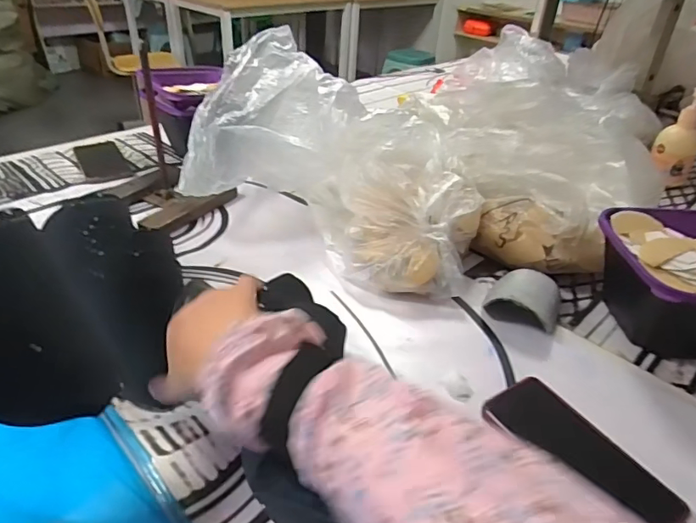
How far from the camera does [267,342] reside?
295 millimetres

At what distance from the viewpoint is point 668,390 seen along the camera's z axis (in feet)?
1.715

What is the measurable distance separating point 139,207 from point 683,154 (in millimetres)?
921

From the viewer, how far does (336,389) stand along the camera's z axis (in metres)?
0.259

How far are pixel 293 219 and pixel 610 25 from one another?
987mm

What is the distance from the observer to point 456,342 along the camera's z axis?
56.8 centimetres

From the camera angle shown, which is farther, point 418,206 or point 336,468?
point 418,206

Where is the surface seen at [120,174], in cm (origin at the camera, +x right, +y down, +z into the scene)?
(-39.3, -15.1, 86.5)

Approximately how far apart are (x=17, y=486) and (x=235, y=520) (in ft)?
0.589

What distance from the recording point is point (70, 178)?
33.92 inches

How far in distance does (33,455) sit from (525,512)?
41.8 cm

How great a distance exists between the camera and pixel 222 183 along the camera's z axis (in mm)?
681

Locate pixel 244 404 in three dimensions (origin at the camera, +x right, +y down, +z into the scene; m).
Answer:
(-0.059, 0.082, 0.285)

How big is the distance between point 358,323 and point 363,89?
3.318 feet

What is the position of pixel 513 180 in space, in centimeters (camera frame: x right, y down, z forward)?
(22.6, -11.1, 68.1)

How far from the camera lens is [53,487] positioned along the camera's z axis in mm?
403

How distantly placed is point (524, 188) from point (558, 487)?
1.725 feet

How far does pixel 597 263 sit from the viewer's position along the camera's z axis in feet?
2.049

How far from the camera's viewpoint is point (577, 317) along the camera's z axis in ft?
2.033

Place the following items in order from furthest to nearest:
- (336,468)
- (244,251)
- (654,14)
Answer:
(654,14) → (244,251) → (336,468)

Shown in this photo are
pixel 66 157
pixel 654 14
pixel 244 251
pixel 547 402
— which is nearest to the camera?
pixel 547 402

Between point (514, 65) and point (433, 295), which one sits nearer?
point (433, 295)
